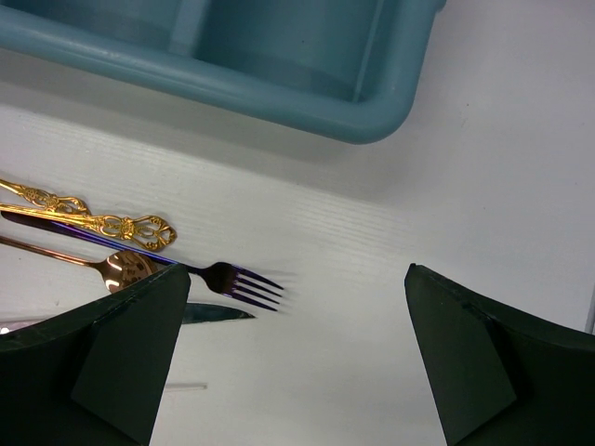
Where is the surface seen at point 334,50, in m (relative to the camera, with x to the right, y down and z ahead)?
(0.030, -0.129, 0.275)

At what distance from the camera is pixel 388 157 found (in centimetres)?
27.9

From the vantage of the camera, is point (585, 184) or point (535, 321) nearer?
point (535, 321)

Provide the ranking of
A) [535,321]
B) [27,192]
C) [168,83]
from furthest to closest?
[27,192], [168,83], [535,321]

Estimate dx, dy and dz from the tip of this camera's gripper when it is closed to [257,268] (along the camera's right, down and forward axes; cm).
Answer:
(-2.7, 1.4, 12.5)

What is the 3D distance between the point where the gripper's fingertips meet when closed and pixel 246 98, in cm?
9.4

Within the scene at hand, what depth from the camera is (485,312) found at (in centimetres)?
9.0

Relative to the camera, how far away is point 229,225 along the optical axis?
0.27m

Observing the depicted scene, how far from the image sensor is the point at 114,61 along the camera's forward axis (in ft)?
0.60

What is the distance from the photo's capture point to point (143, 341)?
4.28 inches

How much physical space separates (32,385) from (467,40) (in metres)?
0.33

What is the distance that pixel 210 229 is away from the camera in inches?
10.74

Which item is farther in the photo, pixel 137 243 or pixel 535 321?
pixel 137 243

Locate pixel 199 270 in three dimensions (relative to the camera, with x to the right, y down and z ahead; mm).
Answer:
(-70, 37, 271)

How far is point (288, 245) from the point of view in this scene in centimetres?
27.5

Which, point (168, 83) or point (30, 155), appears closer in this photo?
point (168, 83)

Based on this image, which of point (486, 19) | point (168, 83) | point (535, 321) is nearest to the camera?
point (535, 321)

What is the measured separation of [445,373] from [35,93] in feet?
1.04

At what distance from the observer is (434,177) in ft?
0.92

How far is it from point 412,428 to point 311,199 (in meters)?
0.19

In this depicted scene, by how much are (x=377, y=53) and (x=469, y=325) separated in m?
0.17

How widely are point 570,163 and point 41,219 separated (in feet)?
1.33

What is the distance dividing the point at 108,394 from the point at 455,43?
12.44 inches

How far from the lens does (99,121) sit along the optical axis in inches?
10.64

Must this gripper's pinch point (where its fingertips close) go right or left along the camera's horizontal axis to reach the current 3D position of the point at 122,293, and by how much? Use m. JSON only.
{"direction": "left", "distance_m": 0.052}

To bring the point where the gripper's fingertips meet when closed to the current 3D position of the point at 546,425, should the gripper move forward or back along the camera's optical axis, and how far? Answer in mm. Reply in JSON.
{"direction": "back", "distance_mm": 82}

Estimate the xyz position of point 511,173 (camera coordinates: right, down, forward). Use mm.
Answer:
(170, -38, 283)
